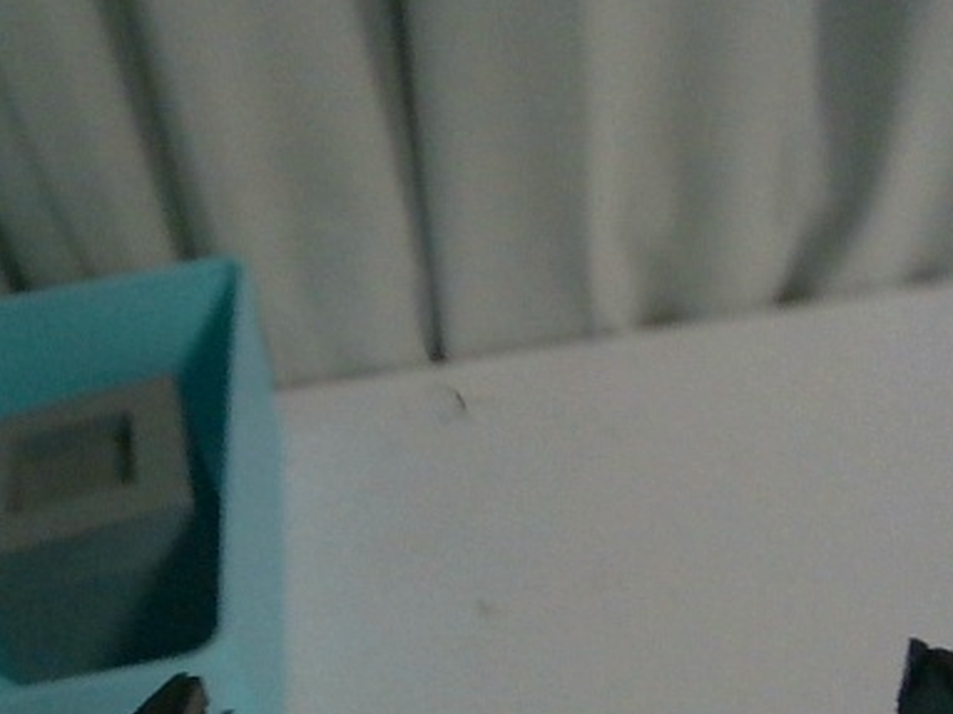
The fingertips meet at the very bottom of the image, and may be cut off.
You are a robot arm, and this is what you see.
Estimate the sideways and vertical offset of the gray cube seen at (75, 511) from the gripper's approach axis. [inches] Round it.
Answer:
Shift 6in left and 5in down.
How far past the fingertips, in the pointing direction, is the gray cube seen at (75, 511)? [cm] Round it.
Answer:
Around 24cm to go.
